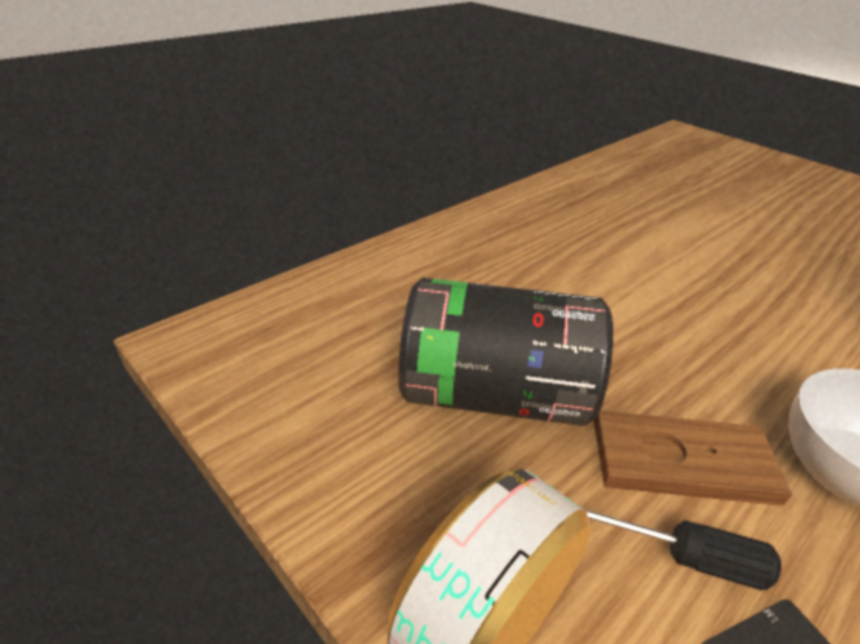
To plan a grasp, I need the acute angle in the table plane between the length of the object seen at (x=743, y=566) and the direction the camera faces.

About 73°

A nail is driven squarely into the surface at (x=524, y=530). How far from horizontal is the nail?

About 89°

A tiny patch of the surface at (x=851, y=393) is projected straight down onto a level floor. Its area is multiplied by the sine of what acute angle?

About 13°

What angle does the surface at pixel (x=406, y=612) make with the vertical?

About 29°

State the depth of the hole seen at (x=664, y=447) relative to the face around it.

About 0.4 centimeters

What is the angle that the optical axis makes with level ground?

About 38°

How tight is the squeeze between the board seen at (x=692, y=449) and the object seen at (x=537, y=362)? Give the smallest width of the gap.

About 0.5 centimeters

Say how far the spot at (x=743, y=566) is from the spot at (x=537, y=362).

About 12.9 centimeters

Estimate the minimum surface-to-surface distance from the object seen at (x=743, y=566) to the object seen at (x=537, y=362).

About 4.3 centimeters

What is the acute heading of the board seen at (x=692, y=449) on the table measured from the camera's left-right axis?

About 6°

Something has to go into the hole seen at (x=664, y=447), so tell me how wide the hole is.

About 2.4 centimeters

